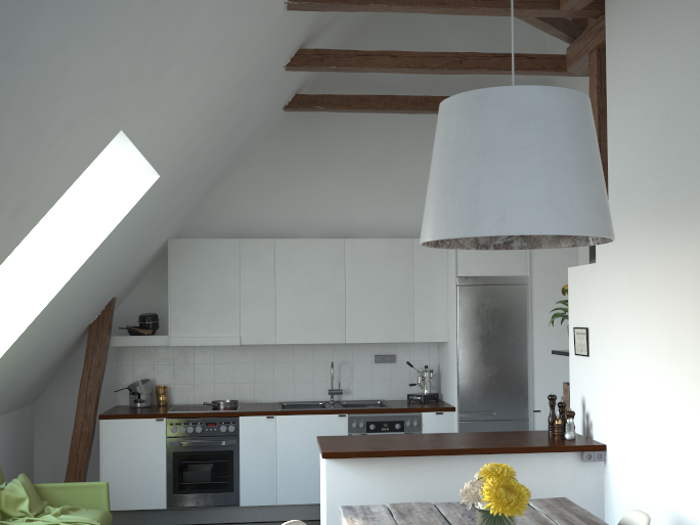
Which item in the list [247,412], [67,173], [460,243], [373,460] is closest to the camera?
[460,243]

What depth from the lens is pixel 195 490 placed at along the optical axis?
7.36 metres

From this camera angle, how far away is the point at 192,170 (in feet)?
21.4

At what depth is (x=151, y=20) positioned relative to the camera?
12.0 ft

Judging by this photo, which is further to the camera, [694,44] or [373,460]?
[373,460]

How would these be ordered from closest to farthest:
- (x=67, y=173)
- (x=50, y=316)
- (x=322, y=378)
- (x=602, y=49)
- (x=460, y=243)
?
(x=460, y=243), (x=67, y=173), (x=602, y=49), (x=50, y=316), (x=322, y=378)

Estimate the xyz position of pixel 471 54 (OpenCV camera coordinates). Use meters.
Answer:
(0.89, -1.53, 6.70)

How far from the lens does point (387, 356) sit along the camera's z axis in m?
8.28

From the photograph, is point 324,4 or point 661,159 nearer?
point 661,159

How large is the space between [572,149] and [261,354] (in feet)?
18.2

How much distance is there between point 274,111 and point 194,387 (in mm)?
2547

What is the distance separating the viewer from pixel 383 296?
7.86 m

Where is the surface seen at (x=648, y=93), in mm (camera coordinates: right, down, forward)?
(1553, -879, 4708)

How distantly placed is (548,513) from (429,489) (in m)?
1.24

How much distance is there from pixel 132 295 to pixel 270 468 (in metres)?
2.03

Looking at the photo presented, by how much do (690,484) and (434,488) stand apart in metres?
1.55

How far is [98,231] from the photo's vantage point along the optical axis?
5.72 meters

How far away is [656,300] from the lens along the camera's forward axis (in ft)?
15.1

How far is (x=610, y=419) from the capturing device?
5.23 metres

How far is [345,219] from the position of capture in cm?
834

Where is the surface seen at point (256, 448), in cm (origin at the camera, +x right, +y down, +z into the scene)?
(-77, 153, 742)

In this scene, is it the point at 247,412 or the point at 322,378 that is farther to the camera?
the point at 322,378

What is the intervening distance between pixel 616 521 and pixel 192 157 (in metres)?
3.57
